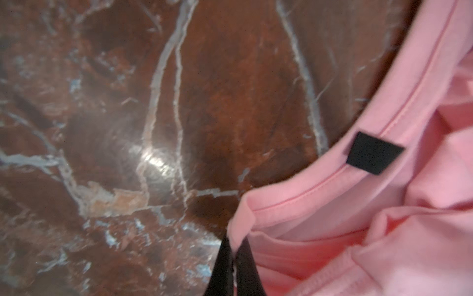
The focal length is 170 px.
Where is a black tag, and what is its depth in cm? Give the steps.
Position in the image: (373, 153)
Edges: (351, 147), (391, 162)
Span in the image = √((391 − 351)² + (162 − 147)²) = 43 px
Physical span ≈ 2.2 cm
Distance = focal length × physical span / span in the image = 170 × 2.2 / 43 = 8.7 cm
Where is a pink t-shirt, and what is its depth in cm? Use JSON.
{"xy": [347, 231], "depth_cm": 9.8}
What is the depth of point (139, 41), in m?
0.066
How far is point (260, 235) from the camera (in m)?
0.094
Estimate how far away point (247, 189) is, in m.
0.089
